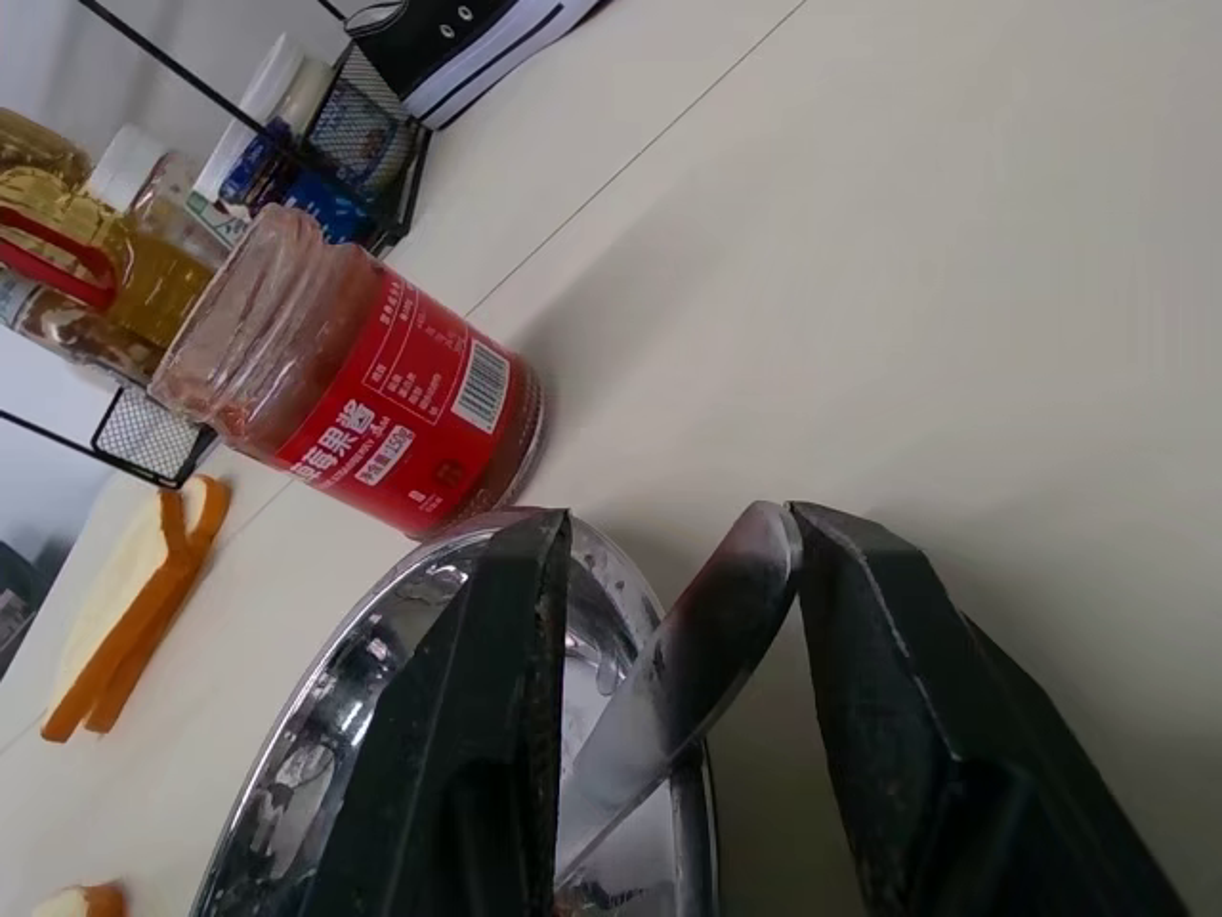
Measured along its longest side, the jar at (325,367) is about 8.6 cm.
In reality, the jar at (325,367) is 5.5 cm wide.
